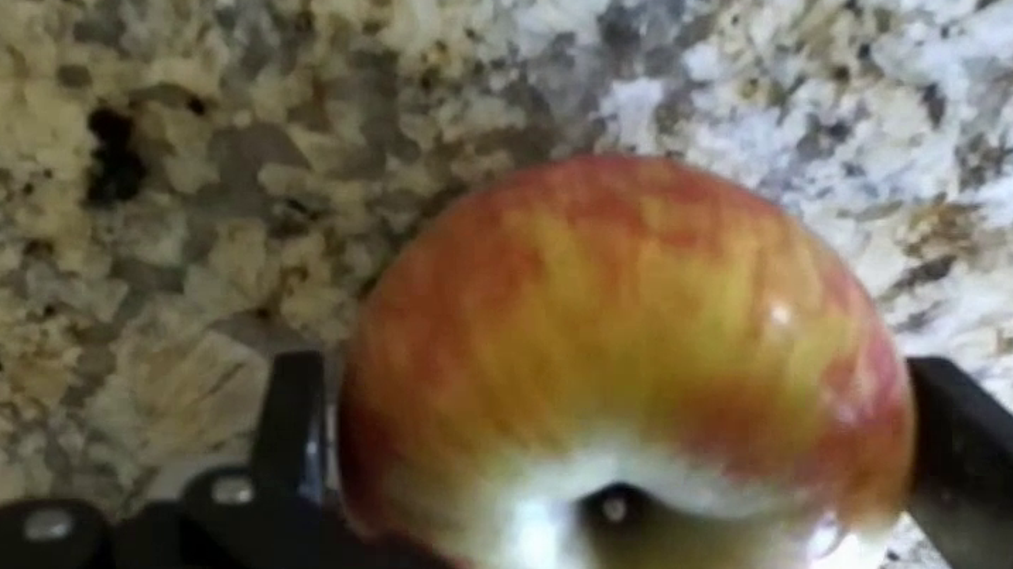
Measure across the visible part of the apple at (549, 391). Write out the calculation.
True span ~ 7.4 cm
Endpoints: (339, 401), (907, 375)
Apparent span = sqrt((907 - 339)**2 + (401 - 375)**2) = 569 px
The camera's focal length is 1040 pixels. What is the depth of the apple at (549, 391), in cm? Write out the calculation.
Distance = focal length * true span / apparent span = 1040 * 7.4 / 569 = 13.5 cm
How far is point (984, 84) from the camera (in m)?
0.175
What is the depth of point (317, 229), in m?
0.192
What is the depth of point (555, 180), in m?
0.139
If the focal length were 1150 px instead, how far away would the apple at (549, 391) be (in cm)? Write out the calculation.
Distance = focal length * true span / apparent span = 1150 * 7.4 / 569 = 15.0 cm
